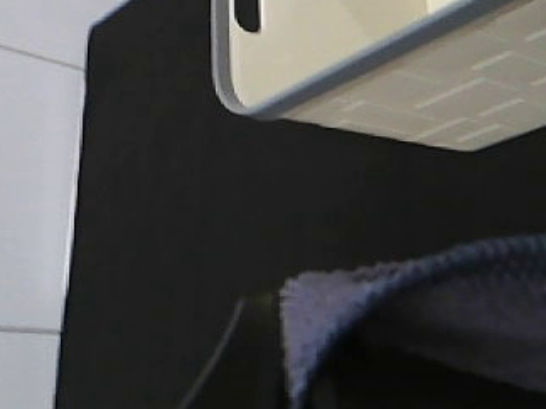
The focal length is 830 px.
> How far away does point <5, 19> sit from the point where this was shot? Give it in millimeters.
1087
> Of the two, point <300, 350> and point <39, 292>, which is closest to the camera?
point <300, 350>
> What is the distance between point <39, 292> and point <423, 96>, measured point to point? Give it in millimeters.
621
